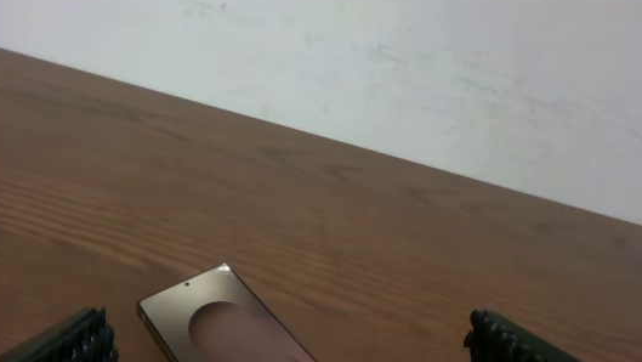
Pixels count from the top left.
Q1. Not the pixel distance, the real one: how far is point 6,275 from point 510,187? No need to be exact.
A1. 67 cm or so.

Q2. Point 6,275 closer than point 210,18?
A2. yep

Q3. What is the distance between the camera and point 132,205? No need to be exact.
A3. About 35 cm from the camera.

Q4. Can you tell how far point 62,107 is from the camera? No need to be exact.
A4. Close to 46 cm.

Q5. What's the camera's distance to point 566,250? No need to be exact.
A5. Close to 54 cm.

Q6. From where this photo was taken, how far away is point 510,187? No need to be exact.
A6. 67 cm from the camera.

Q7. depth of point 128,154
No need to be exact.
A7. The depth is 42 cm.

